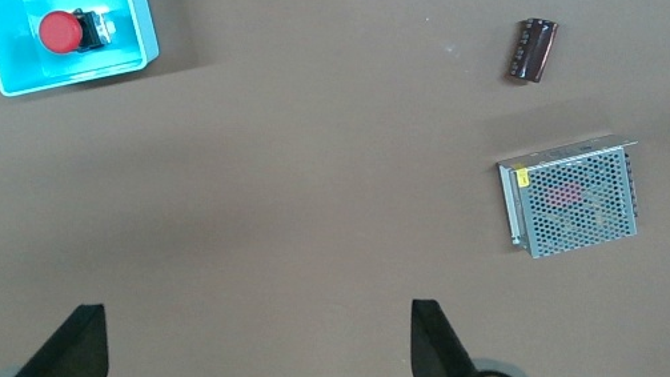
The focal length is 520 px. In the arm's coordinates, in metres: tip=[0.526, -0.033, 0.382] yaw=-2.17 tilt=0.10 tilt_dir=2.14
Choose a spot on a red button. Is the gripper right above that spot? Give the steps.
Red button: pixel (60, 32)
Spot straight below the gripper: (299, 110)
Error right in the picture ≈ -0.212 m
Error up in the picture ≈ 0.088 m
Picture right, in the arm's axes = (cos(yaw), sin(yaw)) = (cos(-2.17), sin(-2.17)) = (-0.564, -0.826)
Picture up, in the arm's axes = (-sin(yaw), cos(yaw)) = (0.826, -0.564)
Move = error right · picture right + error up · picture up = -0.212 · (-0.564, -0.826) + 0.088 · (0.826, -0.564) = (0.192, 0.125) m
Target = tip + move = (0.526, -0.033) + (0.192, 0.125) = (0.718, 0.092) m
Distance to move = √(0.192² + 0.125²) = 0.229 m
Lined up (within 0.02 m)? 0.229 ≥ 0.02, so no
